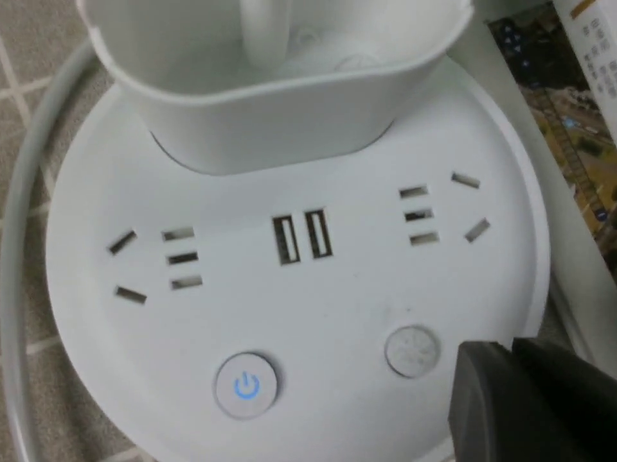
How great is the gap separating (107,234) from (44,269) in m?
0.038

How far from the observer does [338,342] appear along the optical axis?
0.146 meters

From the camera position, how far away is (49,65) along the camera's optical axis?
180 millimetres

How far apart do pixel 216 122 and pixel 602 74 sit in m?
0.115

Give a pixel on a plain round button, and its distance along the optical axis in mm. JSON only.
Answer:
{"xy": [412, 350], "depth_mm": 146}

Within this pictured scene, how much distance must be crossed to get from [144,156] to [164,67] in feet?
0.079

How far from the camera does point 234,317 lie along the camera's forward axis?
5.70 inches

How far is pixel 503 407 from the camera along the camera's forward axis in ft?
0.307

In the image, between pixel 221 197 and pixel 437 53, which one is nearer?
pixel 437 53

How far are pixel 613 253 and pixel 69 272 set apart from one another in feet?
0.513

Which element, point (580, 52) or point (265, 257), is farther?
point (580, 52)

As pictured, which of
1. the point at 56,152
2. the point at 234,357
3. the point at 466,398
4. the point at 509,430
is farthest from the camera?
the point at 56,152

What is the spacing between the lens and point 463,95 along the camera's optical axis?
0.525 ft

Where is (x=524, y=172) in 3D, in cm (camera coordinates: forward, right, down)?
(16.1, 5.8, -1.6)

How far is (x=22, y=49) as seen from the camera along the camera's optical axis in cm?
18.0

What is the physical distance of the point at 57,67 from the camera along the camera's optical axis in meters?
0.180

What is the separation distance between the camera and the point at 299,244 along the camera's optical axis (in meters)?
0.149

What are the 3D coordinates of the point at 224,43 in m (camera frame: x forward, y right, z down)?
(0.157, -0.023, -0.051)

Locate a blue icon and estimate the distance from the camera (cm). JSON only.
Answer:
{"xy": [247, 386], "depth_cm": 14.0}
